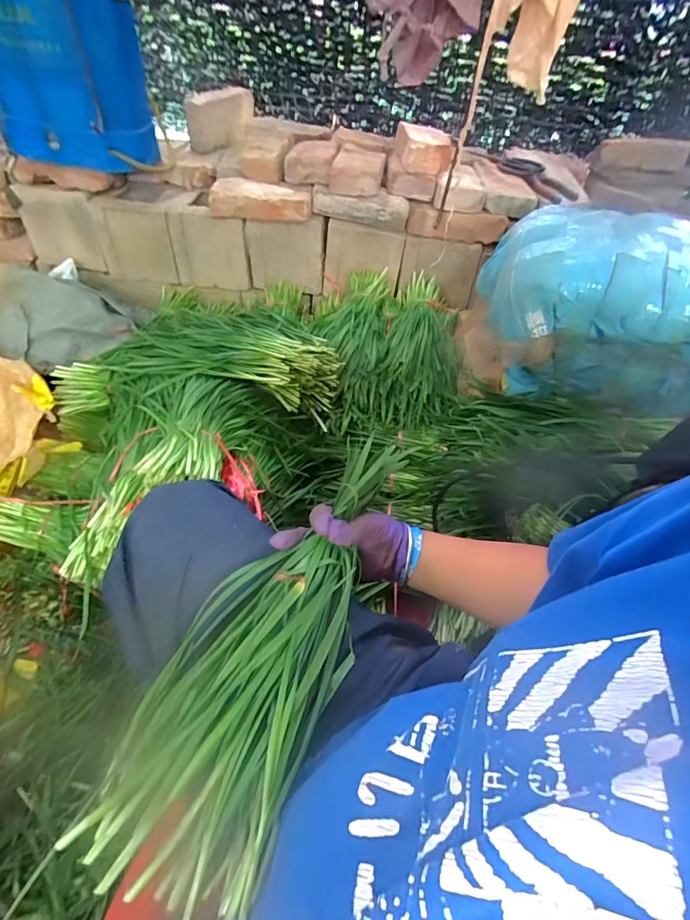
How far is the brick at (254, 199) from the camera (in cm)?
108.5
